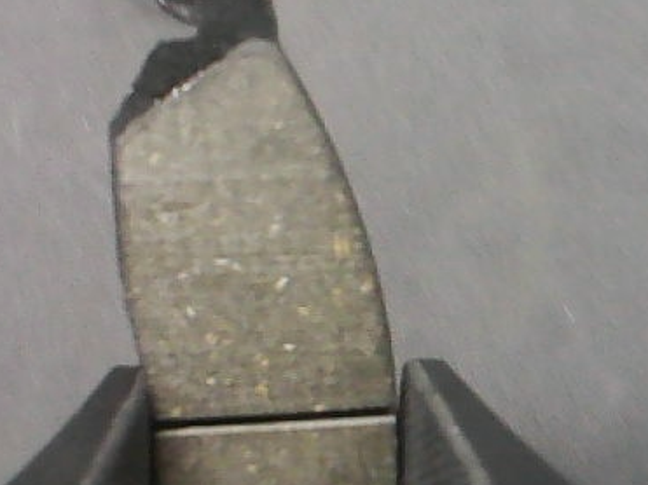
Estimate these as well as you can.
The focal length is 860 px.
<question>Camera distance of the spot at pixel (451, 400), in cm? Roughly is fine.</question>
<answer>approx. 11 centimetres</answer>
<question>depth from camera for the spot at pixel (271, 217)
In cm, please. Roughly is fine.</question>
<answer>approx. 11 centimetres</answer>
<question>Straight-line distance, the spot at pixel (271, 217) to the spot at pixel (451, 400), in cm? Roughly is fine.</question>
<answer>approx. 3 centimetres</answer>
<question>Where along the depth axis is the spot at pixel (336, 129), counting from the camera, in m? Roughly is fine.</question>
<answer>approx. 0.34 metres</answer>
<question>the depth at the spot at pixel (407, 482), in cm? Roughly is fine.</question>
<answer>approx. 11 centimetres</answer>
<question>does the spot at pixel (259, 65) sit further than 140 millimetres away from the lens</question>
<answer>no</answer>
